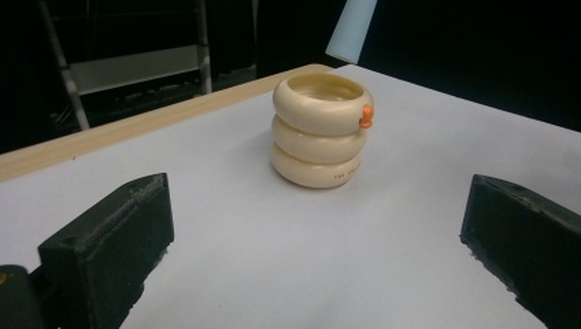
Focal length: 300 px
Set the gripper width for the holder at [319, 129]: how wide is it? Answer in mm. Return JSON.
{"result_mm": 96}
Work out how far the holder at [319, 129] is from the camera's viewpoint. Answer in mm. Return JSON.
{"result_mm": 274}
